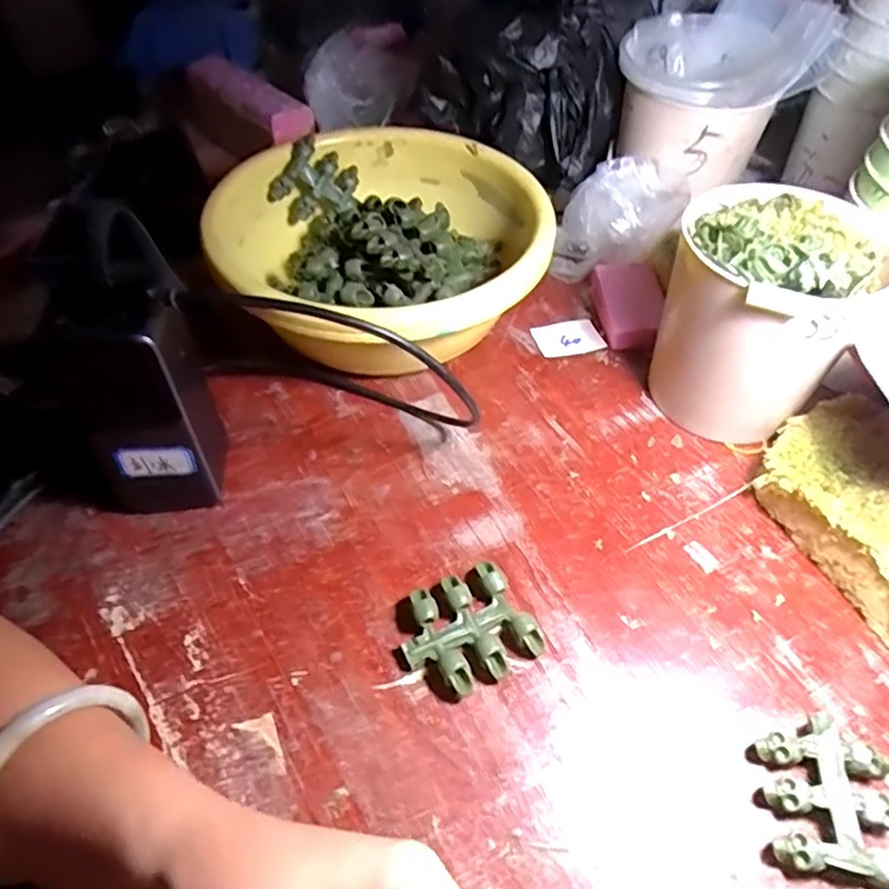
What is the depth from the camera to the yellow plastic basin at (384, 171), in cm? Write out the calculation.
Opposite edges: (203, 246), (554, 246)
Physical size across the view ≈ 25.1 cm
Size in pixels = 554 - 203 = 351 px
Focal length ≈ 640 px
Distance from the camera = focal length · physical size / size in pixels = 640 · 25.1 / 351 = 45.8 cm
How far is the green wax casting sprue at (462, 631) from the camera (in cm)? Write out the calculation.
Opposite edges: (404, 670), (523, 611)
Physical size across the view ≈ 6.6 cm
Size in pixels = √((523 - 404)² + (670 - 611)²) = 133 px
Distance from the camera = focal length · physical size / size in pixels = 640 · 6.6 / 133 = 31.8 cm
